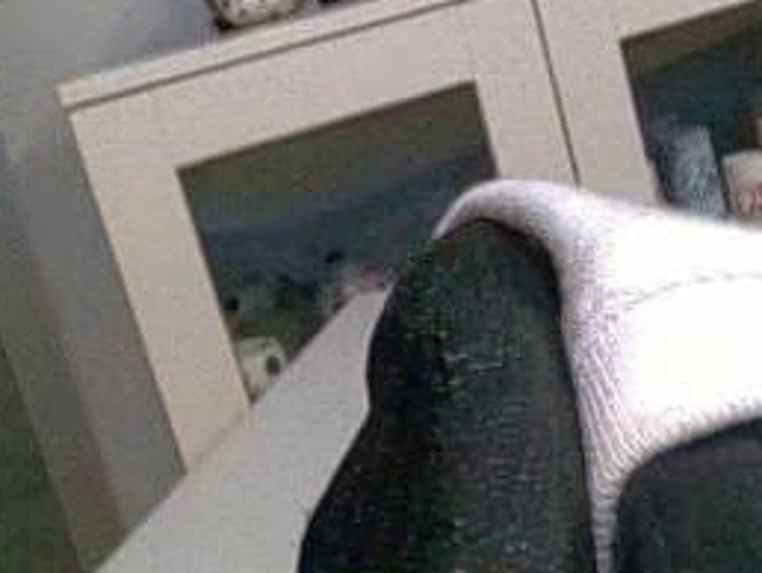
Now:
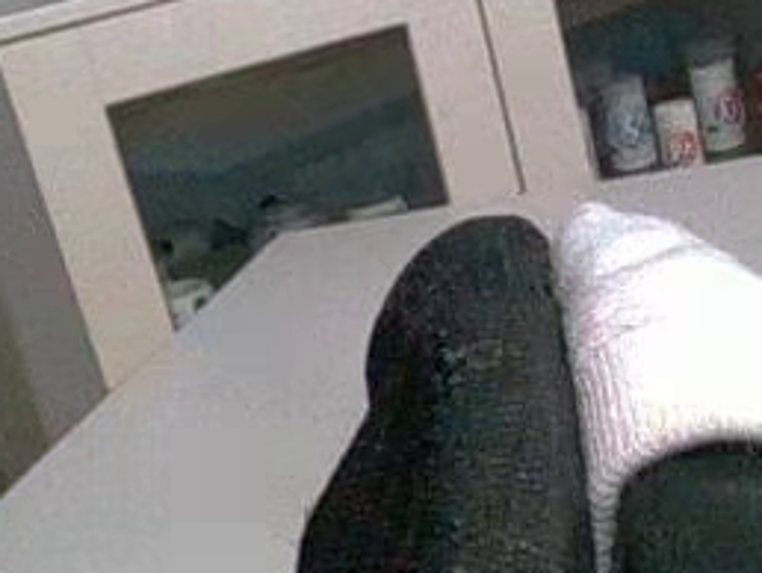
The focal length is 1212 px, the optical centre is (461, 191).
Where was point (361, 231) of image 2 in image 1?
hidden
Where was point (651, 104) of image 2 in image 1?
[719, 155]
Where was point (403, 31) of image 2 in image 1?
[471, 87]
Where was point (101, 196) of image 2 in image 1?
[172, 257]
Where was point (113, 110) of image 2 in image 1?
[184, 171]
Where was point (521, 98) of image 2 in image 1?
[589, 153]
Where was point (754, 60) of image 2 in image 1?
out of view
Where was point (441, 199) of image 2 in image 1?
hidden
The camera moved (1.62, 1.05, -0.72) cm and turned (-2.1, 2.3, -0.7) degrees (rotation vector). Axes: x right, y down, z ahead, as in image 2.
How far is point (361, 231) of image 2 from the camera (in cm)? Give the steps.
In image 1: hidden, so can't triangulate
Depth ≈ 77.9 cm
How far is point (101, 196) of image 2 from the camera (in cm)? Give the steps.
In image 1: (172, 257)
Lens distortion: small
Corrected for the turn = (172, 257) rotated by (2.1, -2.3, 0.7) degrees = (120, 209)
Disparity in x = 120 − 101 = 19 px
Pixels from centre = 120 − 461 = -341 px
Depth = (focal length × move right − pixels from centre × move ahead) / disparity = (1212 × 1.62 − (-341) × (-0.72)) / 19 = (1963.44 − 245.52) / 19 = 1717.92 / 19 = 90.4 cm
